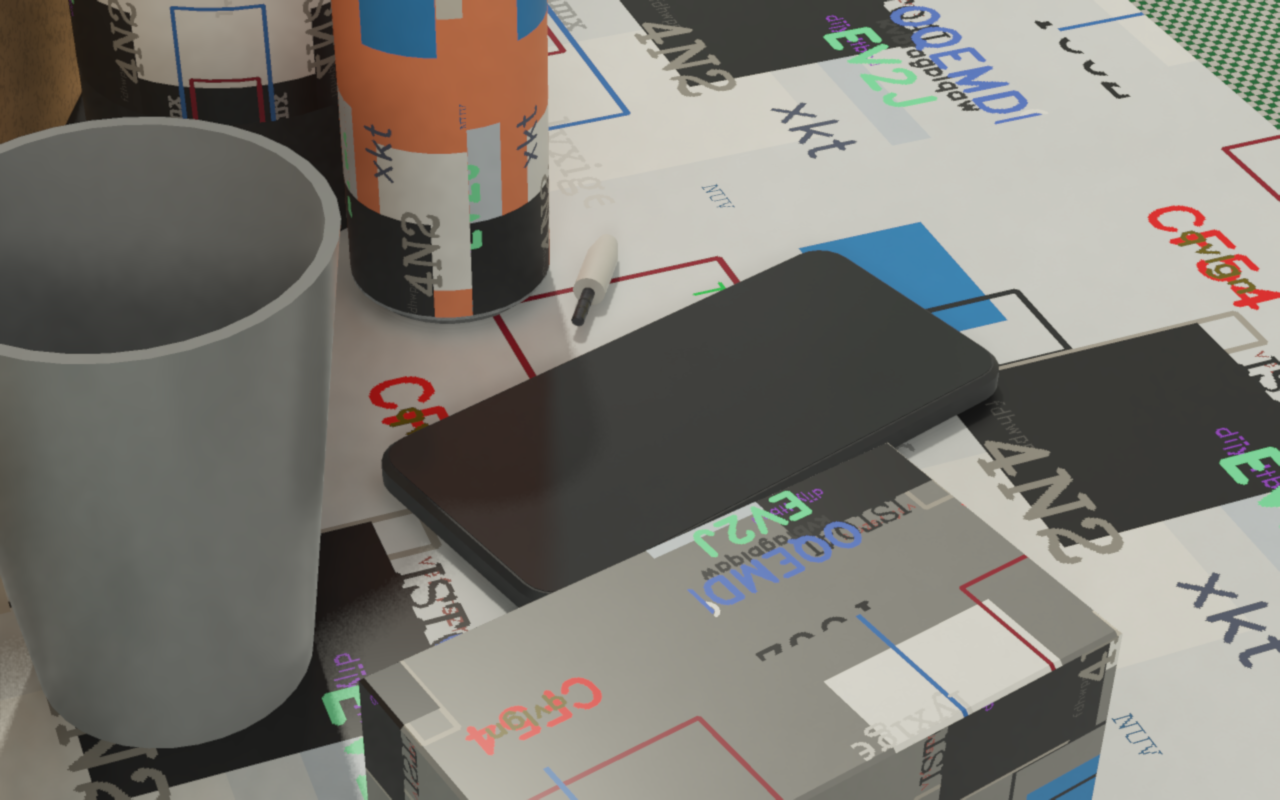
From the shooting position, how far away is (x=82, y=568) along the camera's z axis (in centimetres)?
46.8

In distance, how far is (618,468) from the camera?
56.9cm

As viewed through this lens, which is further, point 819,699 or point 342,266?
point 342,266

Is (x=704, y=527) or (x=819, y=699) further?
(x=704, y=527)

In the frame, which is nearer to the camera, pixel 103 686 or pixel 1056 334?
pixel 103 686

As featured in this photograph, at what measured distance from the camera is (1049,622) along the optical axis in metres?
0.432

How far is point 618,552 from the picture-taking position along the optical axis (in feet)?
1.789

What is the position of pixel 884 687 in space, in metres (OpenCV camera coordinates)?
(0.042, 0.050, 0.419)

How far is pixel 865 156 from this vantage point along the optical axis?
697mm

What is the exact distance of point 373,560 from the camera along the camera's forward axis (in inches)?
21.83

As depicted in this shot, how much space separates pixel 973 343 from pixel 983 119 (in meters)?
0.125

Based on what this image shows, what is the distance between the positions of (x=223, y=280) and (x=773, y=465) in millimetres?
140

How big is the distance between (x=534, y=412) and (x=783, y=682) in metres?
0.180

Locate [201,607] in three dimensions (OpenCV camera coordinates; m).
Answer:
(-0.087, 0.041, 0.480)

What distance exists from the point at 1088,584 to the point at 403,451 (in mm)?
163

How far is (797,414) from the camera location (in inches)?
23.09

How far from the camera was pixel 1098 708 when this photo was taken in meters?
0.441
